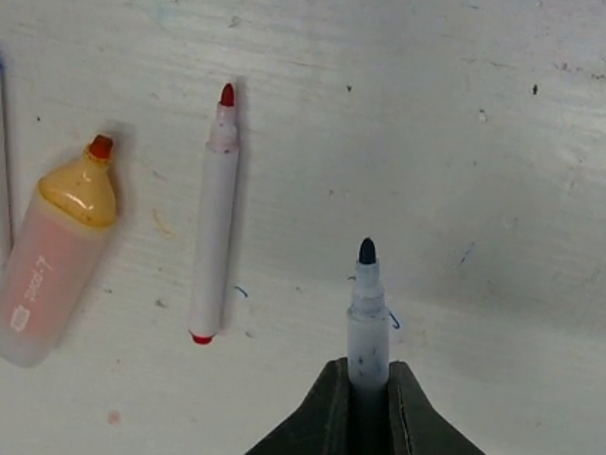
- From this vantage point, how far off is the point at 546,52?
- 13.0 cm
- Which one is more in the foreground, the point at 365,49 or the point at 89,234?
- the point at 365,49
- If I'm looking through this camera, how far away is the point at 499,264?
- 15.8 cm
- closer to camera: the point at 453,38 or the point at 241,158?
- the point at 453,38
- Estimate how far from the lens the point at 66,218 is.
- 17.3 cm
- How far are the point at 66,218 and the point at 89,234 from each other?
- 0.8 cm
